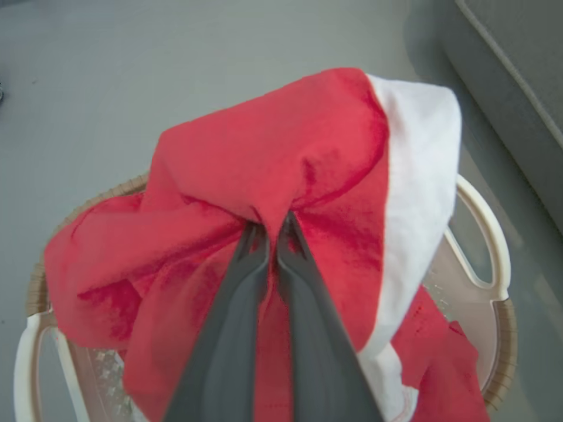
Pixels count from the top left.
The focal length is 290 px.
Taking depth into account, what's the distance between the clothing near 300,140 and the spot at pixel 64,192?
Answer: 0.34 m
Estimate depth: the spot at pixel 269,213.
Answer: 0.09 m
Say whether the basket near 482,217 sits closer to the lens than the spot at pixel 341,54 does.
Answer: yes
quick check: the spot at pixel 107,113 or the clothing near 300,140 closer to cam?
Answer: the clothing near 300,140
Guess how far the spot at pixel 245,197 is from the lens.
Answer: 0.09 m
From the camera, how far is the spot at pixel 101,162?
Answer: 0.33 m
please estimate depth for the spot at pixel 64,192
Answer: 0.31 m
